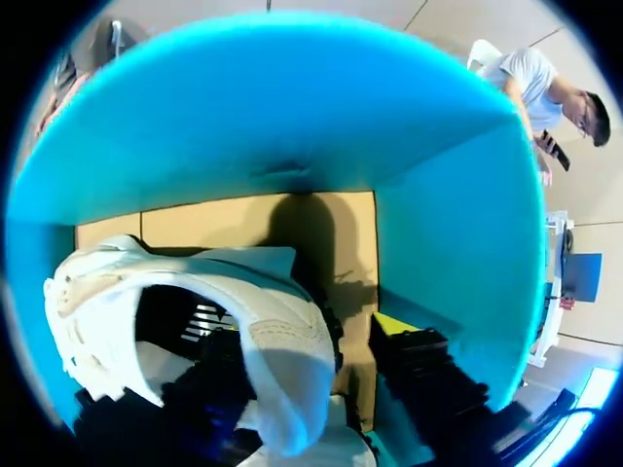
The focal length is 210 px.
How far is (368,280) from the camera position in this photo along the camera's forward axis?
0.169m

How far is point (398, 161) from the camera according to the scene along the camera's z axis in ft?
0.338

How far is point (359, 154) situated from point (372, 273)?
107mm

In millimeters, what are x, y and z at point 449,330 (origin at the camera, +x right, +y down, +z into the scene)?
(66, 49, 87)

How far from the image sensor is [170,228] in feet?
0.440

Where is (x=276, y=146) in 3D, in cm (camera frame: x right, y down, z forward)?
(-2.0, -3.8, 7.7)

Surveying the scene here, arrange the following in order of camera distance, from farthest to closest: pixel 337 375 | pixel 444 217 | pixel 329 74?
pixel 337 375, pixel 444 217, pixel 329 74

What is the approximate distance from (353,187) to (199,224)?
0.126m

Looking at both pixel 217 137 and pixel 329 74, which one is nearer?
pixel 329 74

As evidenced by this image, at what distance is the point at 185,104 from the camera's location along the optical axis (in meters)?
0.038

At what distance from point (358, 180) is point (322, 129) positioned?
7.1 cm

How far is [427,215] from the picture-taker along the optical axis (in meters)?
0.105

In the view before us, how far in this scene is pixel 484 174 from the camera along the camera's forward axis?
0.204ft

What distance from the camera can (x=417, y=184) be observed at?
111mm

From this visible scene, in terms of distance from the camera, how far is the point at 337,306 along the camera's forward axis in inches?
6.42

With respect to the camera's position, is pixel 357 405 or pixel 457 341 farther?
pixel 357 405

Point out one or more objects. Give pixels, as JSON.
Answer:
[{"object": "shoe", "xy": [283, 331]}]

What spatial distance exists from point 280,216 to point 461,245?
12.4cm
